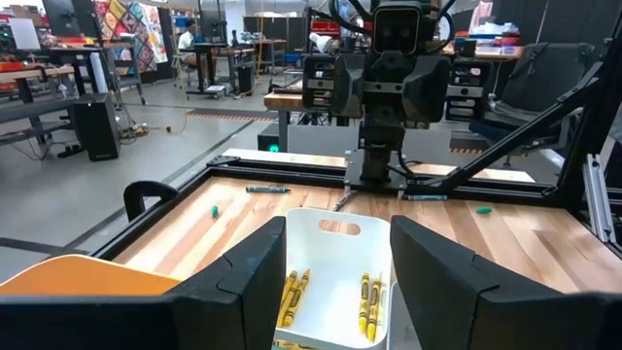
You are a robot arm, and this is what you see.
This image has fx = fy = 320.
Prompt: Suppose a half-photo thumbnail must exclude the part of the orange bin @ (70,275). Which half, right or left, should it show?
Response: Right

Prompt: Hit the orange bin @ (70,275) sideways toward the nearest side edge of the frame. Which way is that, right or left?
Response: Left

